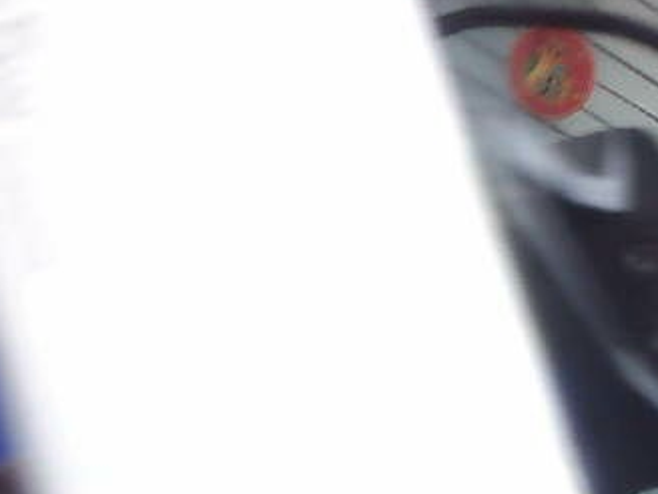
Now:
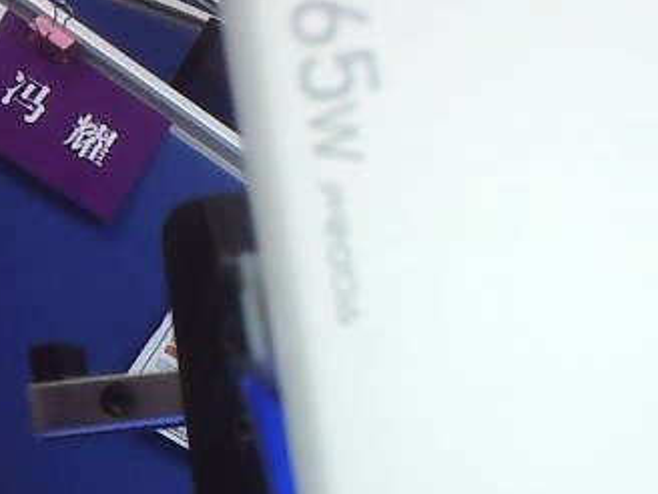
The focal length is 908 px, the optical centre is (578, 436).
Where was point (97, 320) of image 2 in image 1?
hidden
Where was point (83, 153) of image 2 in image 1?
hidden
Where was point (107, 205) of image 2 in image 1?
hidden
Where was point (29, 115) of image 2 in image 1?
out of view
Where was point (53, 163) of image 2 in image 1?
hidden
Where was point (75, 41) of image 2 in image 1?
hidden
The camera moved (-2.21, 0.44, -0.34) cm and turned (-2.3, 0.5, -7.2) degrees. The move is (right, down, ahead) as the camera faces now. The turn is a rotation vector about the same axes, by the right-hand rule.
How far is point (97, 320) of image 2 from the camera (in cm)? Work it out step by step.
In image 1: hidden, so can't triangulate
Depth ≈ 63.3 cm
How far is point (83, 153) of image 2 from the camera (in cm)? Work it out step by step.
In image 1: hidden, so can't triangulate
Depth ≈ 59.1 cm
